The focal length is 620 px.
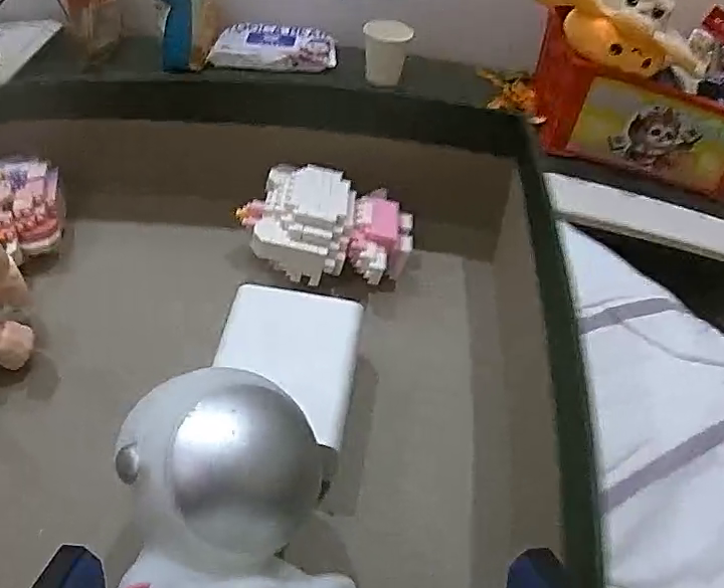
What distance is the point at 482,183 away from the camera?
22.4 cm

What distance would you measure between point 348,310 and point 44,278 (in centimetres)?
11.6

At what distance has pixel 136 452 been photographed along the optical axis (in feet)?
0.370

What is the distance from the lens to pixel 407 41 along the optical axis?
880 millimetres

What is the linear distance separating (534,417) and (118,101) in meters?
0.180

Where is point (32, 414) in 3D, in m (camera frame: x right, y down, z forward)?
(-0.103, 0.035, 0.172)

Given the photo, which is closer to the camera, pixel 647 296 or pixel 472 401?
pixel 472 401

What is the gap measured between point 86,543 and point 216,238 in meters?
0.122

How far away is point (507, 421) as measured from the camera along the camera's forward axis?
181 mm

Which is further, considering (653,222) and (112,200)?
(653,222)

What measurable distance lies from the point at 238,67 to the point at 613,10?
0.560 meters

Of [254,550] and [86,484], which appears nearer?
[254,550]

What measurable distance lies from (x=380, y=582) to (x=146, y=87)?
18.4 cm

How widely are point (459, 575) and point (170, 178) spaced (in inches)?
6.89

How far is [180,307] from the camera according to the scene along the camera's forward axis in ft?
0.676

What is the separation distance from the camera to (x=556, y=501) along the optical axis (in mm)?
135

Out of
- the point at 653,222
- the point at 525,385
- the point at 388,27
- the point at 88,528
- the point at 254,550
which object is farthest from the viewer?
the point at 388,27

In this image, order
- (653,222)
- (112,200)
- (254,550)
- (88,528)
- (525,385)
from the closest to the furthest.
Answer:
(254,550) → (88,528) → (525,385) → (112,200) → (653,222)

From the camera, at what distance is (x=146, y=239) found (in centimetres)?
22.5

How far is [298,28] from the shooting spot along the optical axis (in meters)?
0.996

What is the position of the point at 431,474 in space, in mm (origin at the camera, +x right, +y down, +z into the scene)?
(21, 52, 175)

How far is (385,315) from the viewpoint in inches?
8.37

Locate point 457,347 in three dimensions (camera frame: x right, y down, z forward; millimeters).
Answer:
(32, 17, 207)
